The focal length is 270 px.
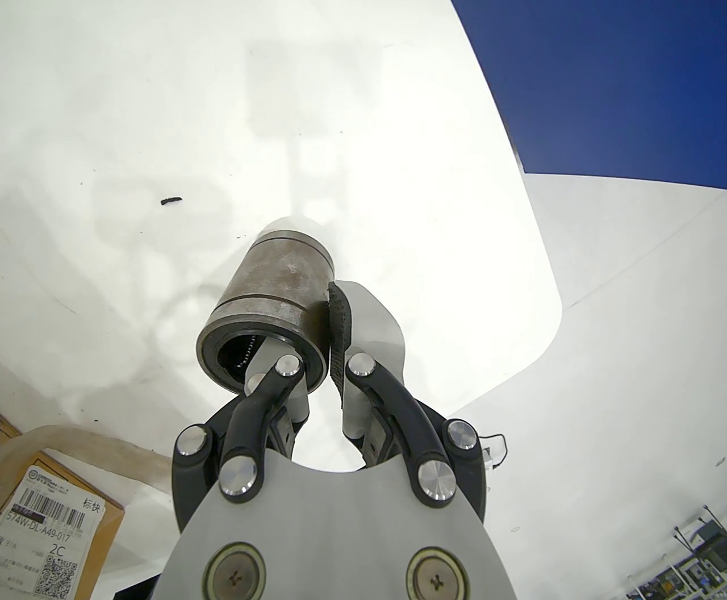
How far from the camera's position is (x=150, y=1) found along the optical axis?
0.175 metres

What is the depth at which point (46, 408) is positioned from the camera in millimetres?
233

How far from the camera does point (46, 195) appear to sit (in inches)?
7.55
